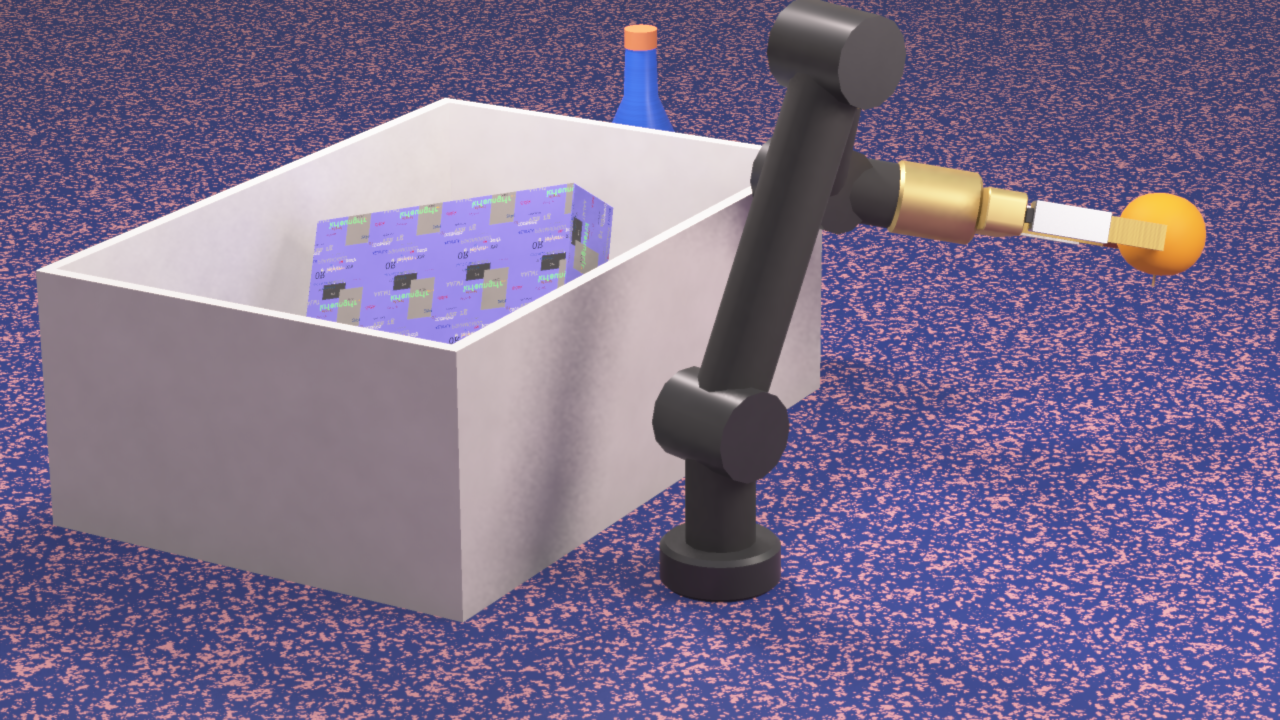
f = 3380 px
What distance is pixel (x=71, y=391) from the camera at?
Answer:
approximately 272 cm
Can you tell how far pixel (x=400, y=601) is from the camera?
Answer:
approximately 261 cm
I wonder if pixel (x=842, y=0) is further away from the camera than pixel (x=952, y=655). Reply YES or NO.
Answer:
YES
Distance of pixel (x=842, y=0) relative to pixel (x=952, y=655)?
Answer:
approximately 208 cm
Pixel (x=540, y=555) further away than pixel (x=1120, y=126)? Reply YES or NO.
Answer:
NO
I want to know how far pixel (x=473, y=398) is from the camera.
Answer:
approximately 255 cm
